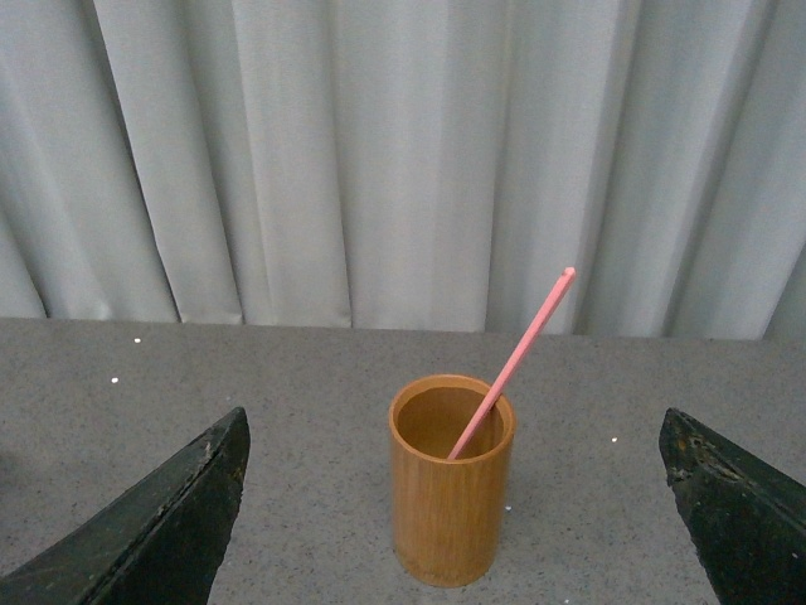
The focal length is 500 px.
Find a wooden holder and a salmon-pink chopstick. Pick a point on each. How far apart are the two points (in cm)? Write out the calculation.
Wooden holder: at (446, 501), depth ≈ 29.9 cm
Salmon-pink chopstick: at (569, 274), depth ≈ 30.6 cm
Offset across the image ≈ 15.6 cm
Depth offset = 30.6 − 29.9 = 0.7 cm
Distance = √(offset across the image² + depth offset²) = √(15.6² + 0.7²) = 15.6 cm
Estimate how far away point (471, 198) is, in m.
0.54
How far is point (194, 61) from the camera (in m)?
0.50
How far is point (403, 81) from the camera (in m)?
0.49
